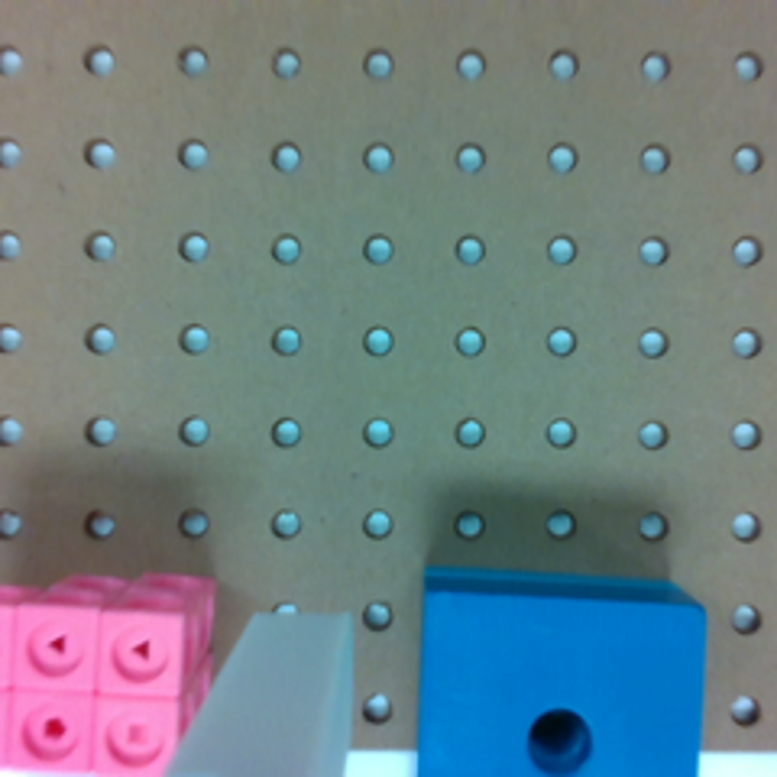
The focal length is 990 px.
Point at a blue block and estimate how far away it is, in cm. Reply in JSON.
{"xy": [555, 671], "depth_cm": 23.7}
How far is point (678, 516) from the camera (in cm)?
26.8
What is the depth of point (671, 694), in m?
0.24
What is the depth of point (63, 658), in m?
0.23
